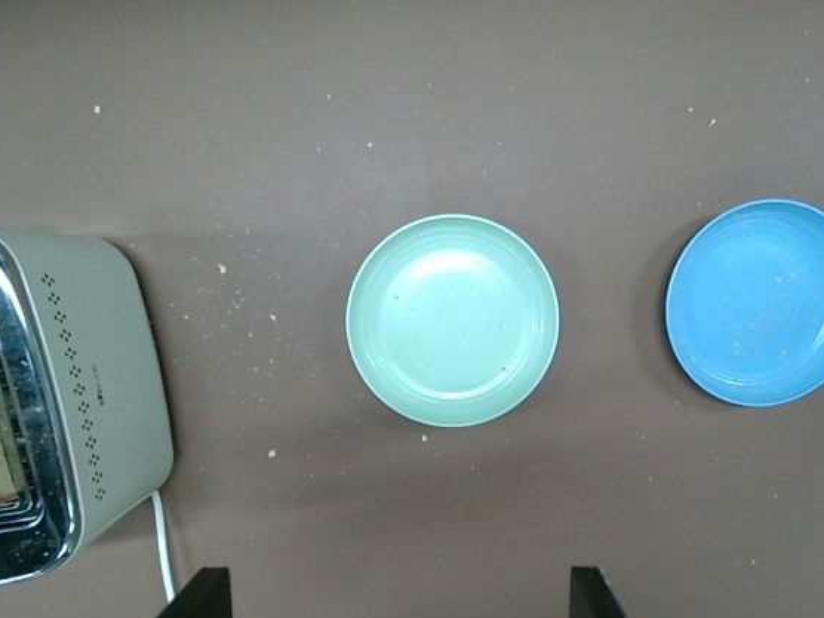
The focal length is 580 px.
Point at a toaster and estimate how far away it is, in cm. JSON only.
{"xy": [54, 311], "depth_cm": 39.6}
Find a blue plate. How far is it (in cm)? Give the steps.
Location: (768, 292)
Opposite edges: (766, 200), (766, 405)
Apparent size = 405 - 200 = 205 px
Real size: about 19.8 cm
Distance from the camera = focal length * real size / apparent size = 580 * 19.8 / 205 = 56.0 cm
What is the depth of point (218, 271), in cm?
54.5
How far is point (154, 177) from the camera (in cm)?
53.1
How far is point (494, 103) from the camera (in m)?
0.53
